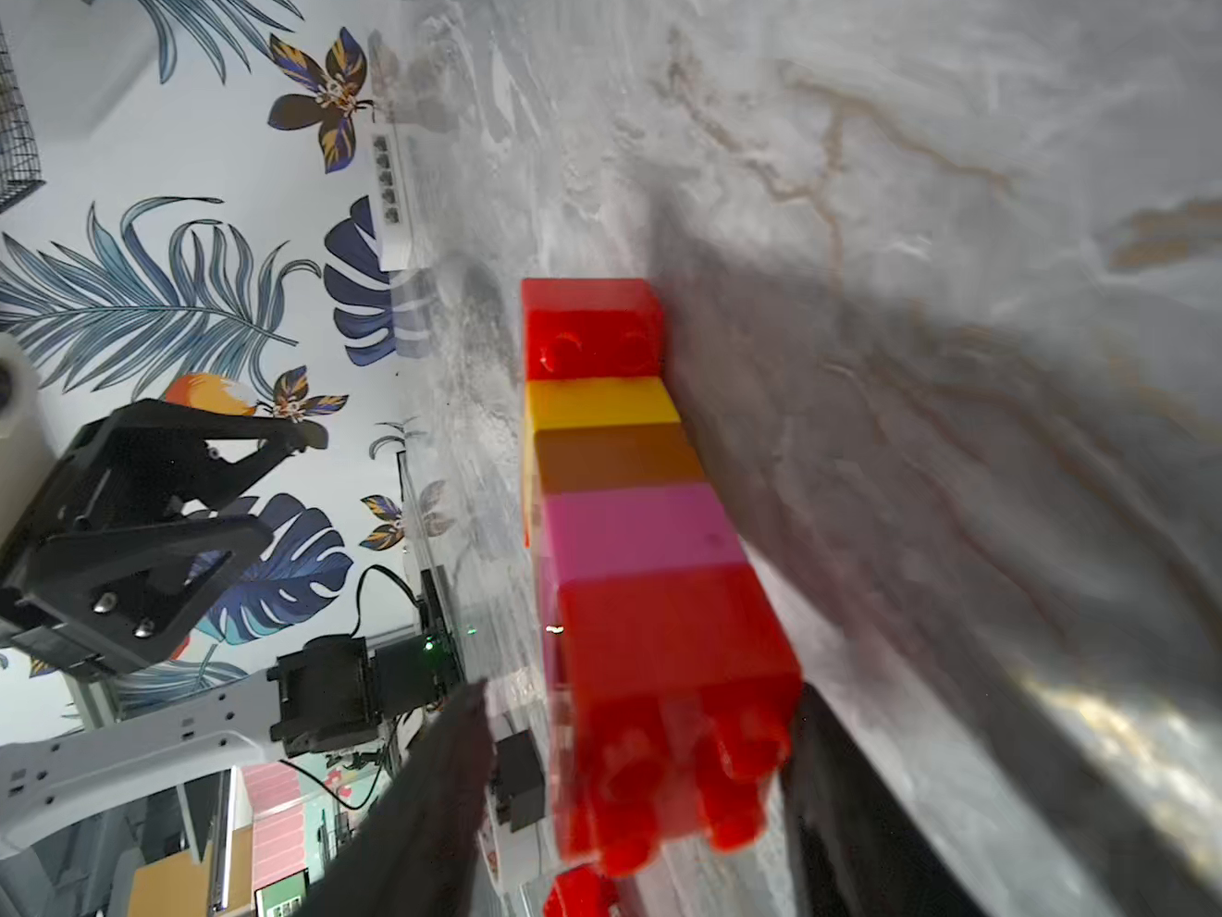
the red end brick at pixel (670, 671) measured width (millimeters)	31
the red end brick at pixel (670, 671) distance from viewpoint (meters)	0.082
